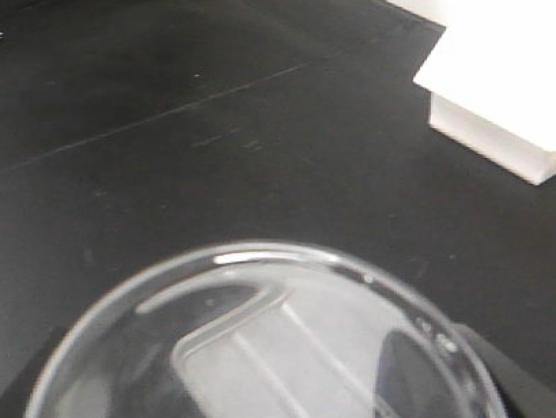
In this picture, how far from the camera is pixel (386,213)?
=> 582 mm
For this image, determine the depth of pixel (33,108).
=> 698 mm
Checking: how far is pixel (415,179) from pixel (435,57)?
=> 121 mm
